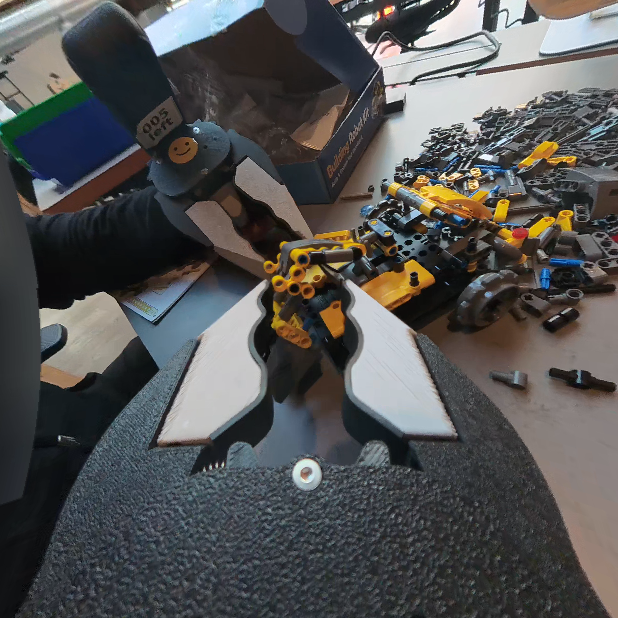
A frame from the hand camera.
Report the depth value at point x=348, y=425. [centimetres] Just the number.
7.7

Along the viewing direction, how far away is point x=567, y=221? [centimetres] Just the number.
18.5

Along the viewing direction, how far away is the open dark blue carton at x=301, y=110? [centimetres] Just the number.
34.8

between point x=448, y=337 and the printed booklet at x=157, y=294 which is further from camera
printed booklet at x=157, y=294

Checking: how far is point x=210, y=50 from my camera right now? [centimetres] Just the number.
30.8

